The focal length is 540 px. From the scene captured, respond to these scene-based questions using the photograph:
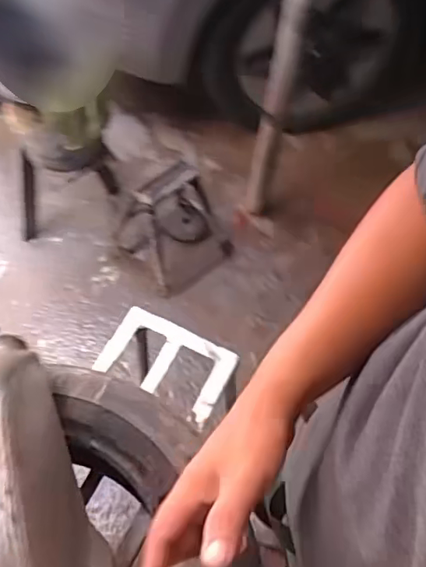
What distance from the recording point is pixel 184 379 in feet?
4.858

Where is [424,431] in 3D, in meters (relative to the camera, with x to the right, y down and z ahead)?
(0.111, 0.078, 0.288)

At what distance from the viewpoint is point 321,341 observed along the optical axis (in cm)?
42.4

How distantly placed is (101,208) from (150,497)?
1298mm

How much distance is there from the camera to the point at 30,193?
1659 millimetres

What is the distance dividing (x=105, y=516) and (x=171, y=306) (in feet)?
2.007

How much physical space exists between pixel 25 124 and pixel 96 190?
0.590 meters

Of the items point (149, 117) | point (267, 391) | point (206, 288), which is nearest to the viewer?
point (267, 391)

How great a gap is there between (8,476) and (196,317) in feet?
3.981

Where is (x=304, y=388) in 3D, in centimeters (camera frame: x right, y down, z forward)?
(6.8, 7.9, 40.7)

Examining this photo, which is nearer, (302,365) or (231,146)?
(302,365)

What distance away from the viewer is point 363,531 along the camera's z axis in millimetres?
332

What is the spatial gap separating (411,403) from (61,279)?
4.681 ft

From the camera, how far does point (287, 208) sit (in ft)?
5.840

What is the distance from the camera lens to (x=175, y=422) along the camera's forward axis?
0.654 meters

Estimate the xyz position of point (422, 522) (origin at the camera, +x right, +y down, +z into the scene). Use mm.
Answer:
(109, 125, 286)

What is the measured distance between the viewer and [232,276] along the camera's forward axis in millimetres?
1693

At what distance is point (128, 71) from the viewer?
1725 millimetres

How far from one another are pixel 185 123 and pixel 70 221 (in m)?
0.554

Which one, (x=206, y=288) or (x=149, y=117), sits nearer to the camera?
(x=206, y=288)

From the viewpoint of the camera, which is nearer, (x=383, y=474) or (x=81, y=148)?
(x=383, y=474)

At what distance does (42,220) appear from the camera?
1728mm

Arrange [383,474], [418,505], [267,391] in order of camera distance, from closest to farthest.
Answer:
[418,505], [383,474], [267,391]
